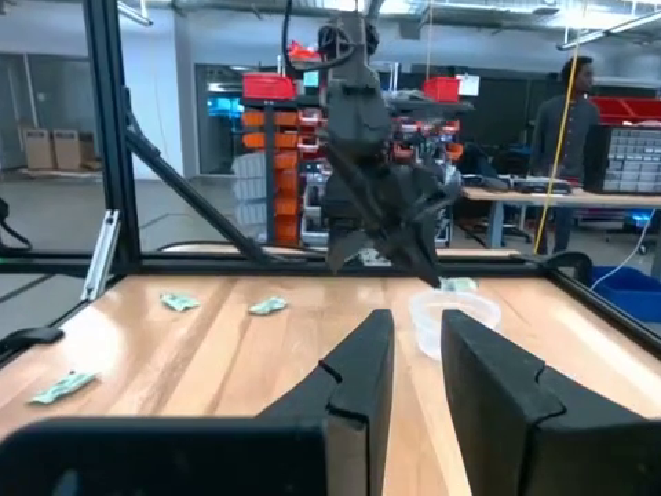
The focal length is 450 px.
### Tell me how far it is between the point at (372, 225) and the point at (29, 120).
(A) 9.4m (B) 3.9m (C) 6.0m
(C)

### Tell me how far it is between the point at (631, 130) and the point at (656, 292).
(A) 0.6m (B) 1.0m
(B)

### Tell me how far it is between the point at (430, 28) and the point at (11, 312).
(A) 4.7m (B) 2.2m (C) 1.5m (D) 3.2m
(A)

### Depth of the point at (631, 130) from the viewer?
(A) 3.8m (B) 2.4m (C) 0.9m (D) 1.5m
(B)

